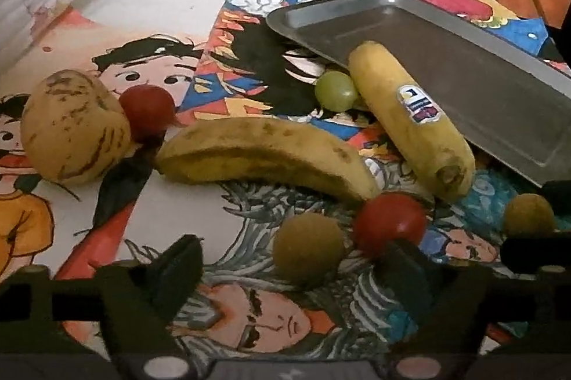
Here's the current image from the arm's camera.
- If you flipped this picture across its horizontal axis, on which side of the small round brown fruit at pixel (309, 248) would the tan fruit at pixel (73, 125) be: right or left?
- left
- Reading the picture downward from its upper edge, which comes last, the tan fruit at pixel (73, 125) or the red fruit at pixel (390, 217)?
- the red fruit
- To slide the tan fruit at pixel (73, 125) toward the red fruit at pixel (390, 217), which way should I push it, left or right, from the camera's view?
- right
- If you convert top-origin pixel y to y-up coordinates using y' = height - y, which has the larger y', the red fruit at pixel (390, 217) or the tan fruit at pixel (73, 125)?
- the tan fruit
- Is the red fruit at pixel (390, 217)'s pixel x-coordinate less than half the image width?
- no
